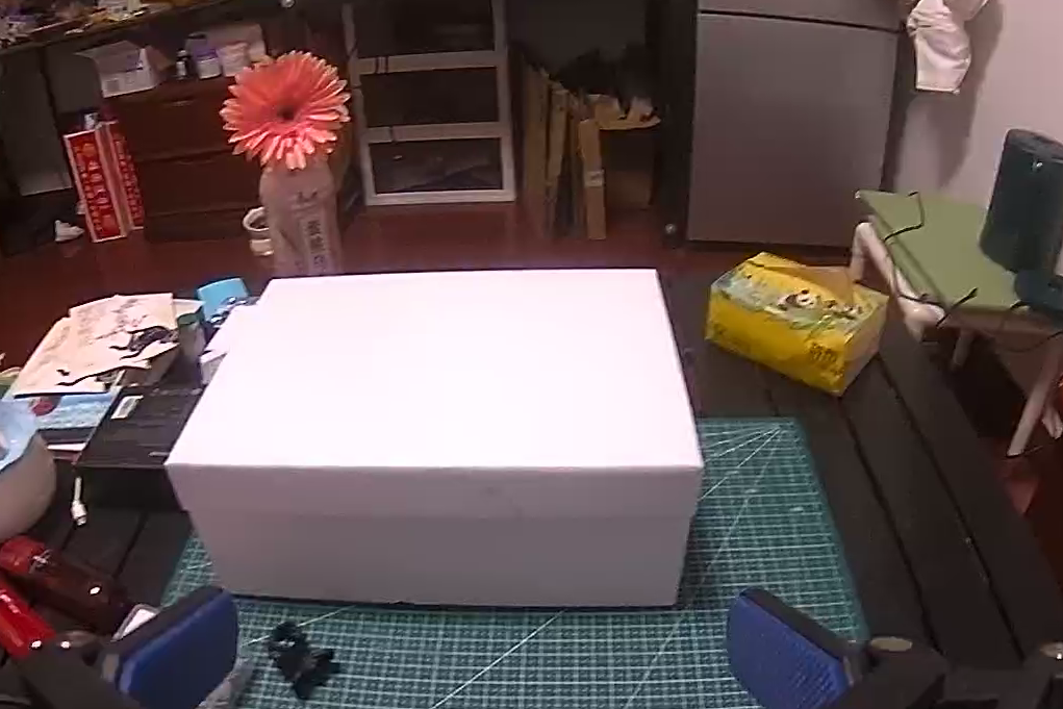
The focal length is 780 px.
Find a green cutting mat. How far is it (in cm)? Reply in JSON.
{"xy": [542, 679], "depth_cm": 41.7}
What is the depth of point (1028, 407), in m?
1.162
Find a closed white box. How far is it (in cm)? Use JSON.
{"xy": [449, 429], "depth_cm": 41.5}
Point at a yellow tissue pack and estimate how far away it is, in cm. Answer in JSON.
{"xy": [798, 320], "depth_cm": 59.8}
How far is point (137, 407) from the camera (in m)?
0.577
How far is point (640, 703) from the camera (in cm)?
39.8
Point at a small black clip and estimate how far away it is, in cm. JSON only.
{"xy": [298, 663], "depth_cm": 41.5}
